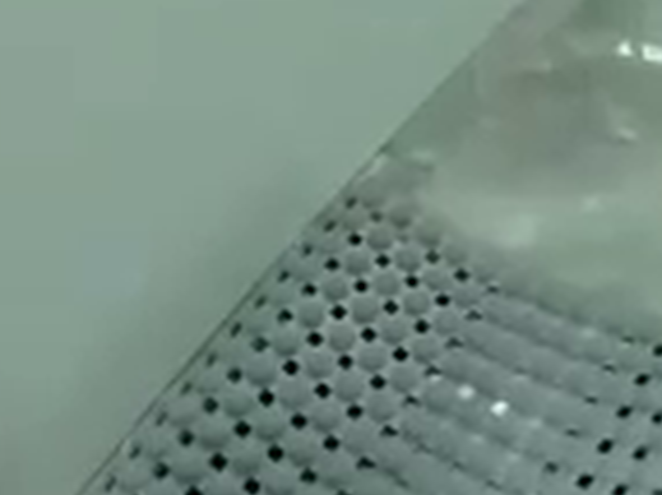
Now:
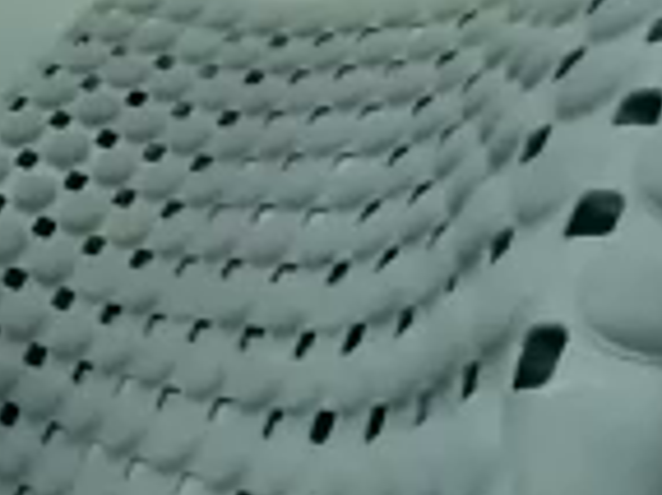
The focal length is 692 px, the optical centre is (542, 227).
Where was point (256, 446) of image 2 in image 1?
out of view
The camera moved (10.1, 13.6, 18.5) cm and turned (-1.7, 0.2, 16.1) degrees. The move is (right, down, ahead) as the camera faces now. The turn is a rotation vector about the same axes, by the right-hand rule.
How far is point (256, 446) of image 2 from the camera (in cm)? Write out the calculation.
In image 1: out of view, so can't triangulate
Depth by eye ≈ 15.4 cm
